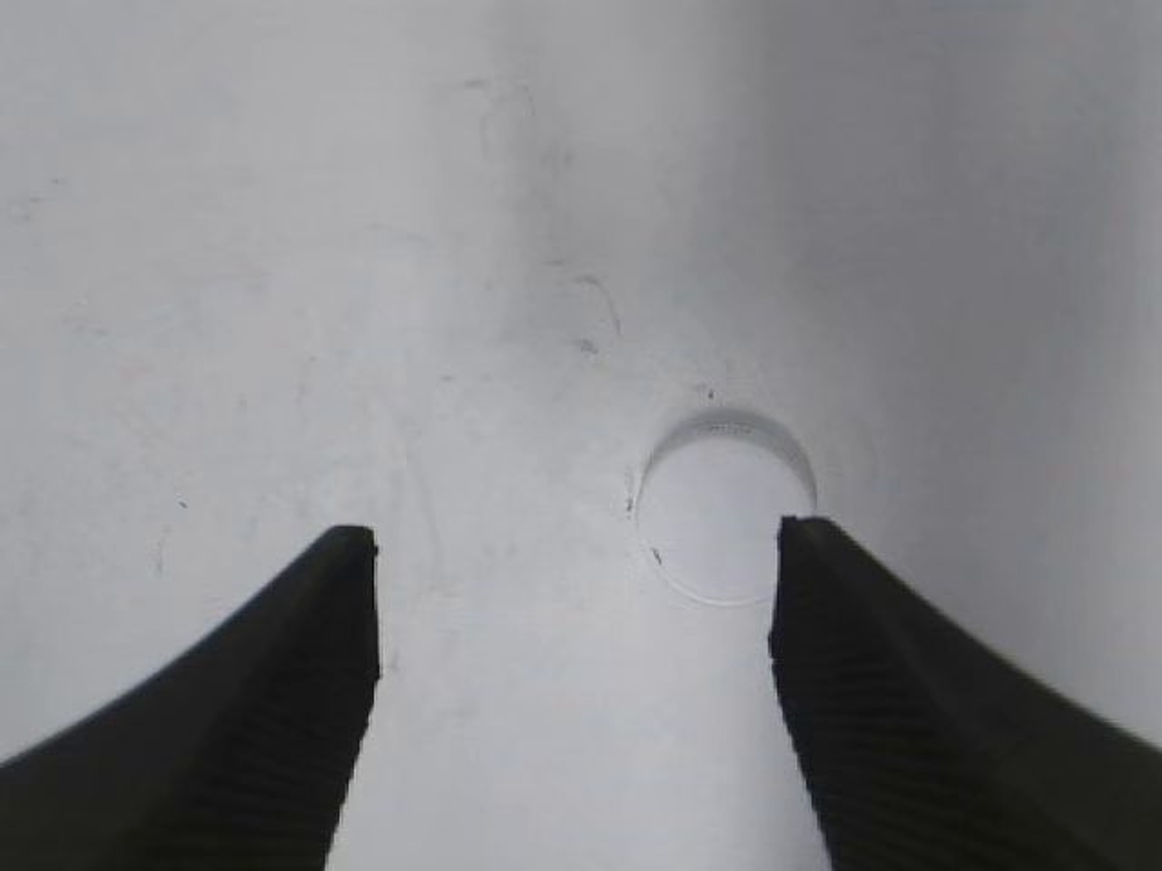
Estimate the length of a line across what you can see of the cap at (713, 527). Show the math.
True size ≈ 4.5 cm
Edge pixels: (687, 593), (758, 416)
Size in the image = √((758 − 687)² + (593 − 416)²) = 191 px
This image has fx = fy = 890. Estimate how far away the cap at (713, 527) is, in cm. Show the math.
Depth = focal length × true size / size in the image = 890 × 4.5 / 191 = 21.0 cm
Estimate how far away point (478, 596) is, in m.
0.220
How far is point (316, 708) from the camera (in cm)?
9.7
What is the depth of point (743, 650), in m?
0.209
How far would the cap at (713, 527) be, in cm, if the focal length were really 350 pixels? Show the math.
Depth = focal length × true size / size in the image = 350 × 4.5 / 191 = 8.2 cm
